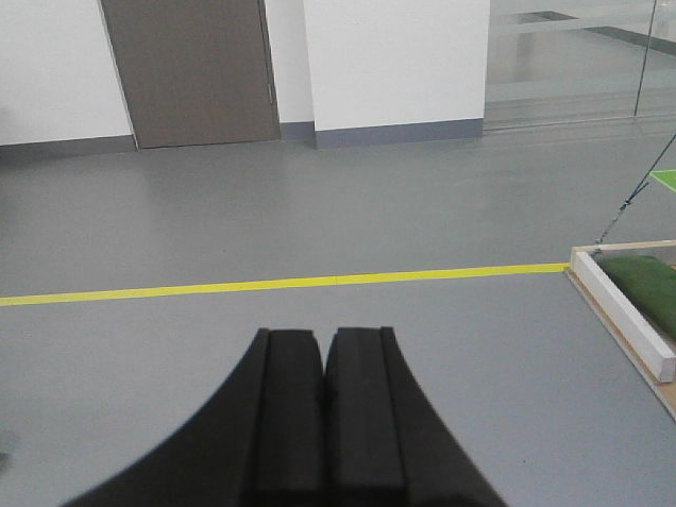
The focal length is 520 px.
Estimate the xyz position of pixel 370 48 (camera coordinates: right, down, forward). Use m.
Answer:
(0.167, -1.059, 2.671)

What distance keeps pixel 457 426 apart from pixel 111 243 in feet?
5.12

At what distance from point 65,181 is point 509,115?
8.074ft

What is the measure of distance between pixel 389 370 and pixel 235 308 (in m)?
1.58

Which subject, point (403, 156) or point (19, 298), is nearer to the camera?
point (19, 298)

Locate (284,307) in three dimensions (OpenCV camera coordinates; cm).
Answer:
(-16.7, 16.9, 163.4)

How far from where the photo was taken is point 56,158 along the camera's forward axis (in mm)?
3172

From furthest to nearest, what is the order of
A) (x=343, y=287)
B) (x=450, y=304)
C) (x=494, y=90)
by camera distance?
1. (x=494, y=90)
2. (x=343, y=287)
3. (x=450, y=304)

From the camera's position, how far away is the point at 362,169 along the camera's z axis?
102.76 inches

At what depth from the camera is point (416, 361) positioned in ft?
4.51

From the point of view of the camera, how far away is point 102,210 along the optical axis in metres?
2.41

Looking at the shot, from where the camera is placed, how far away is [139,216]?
2.33 metres

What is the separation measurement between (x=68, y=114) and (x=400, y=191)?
6.905 ft

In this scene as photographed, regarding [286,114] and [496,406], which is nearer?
[496,406]

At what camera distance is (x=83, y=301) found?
1.76m

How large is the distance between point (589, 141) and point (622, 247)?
1245 millimetres

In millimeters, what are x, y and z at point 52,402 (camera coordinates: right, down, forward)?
(-731, 381, 1353)

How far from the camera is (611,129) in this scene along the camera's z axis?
2805 millimetres

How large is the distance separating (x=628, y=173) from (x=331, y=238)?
1355mm

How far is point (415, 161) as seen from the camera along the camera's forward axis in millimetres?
2643

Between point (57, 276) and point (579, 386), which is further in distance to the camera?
point (57, 276)

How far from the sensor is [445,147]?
2.78 meters

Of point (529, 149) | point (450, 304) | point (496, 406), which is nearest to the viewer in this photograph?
point (496, 406)
